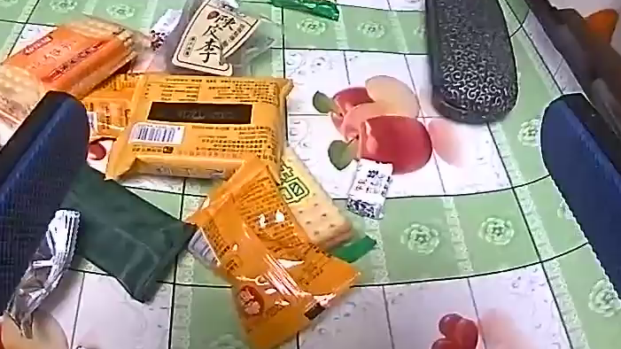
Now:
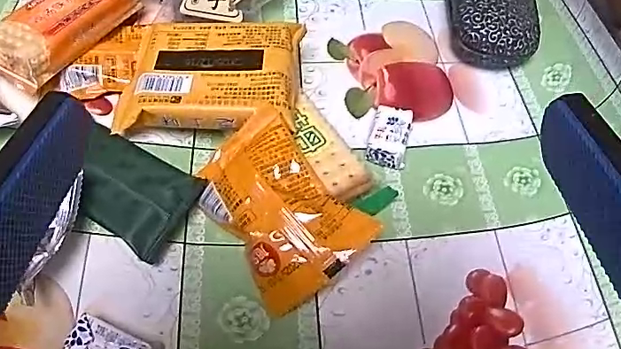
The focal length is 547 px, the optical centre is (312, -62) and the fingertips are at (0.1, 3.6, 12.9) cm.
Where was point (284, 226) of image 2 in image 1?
[269, 271]
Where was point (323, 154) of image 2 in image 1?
[307, 204]
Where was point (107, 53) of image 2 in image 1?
[102, 100]
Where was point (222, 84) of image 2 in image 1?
[212, 136]
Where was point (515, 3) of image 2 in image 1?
[494, 60]
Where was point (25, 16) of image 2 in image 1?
[23, 61]
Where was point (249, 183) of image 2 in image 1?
[236, 231]
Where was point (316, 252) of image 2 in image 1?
[298, 296]
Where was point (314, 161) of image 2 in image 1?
[298, 211]
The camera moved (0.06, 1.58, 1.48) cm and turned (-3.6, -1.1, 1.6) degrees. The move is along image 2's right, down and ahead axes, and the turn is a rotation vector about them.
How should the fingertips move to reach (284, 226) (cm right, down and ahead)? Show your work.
Match in image 1: (269, 271)
Lens distortion: too large to triangulate
Depth by eye ≈ 20.8 cm
Right of the camera ≈ -1.2 cm
Down from the camera ≈ 12.2 cm
From the fingertips = (right, down, depth) − fingertips = (-1.2, 12.2, 20.8) − (0.1, 3.6, 12.9) = (-1.3, 8.6, 7.9) cm
Would the fingertips close on that exact spot? no
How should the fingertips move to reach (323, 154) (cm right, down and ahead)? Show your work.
Match in image 1: (307, 204)
Lens distortion: too large to triangulate
Depth by eye ≈ 25.7 cm
Right of the camera ≈ 0.6 cm
Down from the camera ≈ 10.8 cm
From the fingertips = (right, down, depth) − fingertips = (0.6, 10.8, 25.7) − (0.1, 3.6, 12.9) = (0.5, 7.2, 12.8) cm
Would the fingertips close on that exact spot? no
